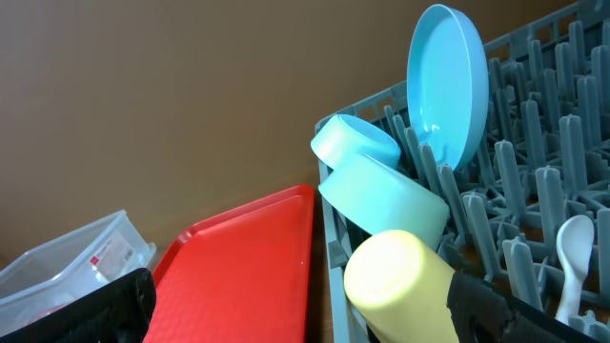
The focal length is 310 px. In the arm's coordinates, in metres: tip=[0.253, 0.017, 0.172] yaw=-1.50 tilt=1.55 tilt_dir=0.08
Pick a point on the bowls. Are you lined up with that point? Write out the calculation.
Bowls: at (382, 191)
Spot straight below the gripper: below the image
Offset right in the image ≈ 0.036 m
Offset up in the image ≈ 0.134 m
Image right, in the arm's axes = (cos(yaw), sin(yaw)) = (cos(-1.50), sin(-1.50)) = (0.071, -0.997)
Image up, in the arm's axes = (-sin(yaw), cos(yaw)) = (0.997, 0.071)
Move = offset right × image right + offset up × image up = 0.036 × (0.071, -0.997) + 0.134 × (0.997, 0.071) = (0.136, -0.026) m
New position = tip + move = (0.253, 0.017) + (0.136, -0.026) = (0.389, -0.009) m
Distance to move = √(0.136² + (-0.026)²) = 0.138 m
Lined up (within 0.02 m)? 0.138 ≥ 0.02, so no
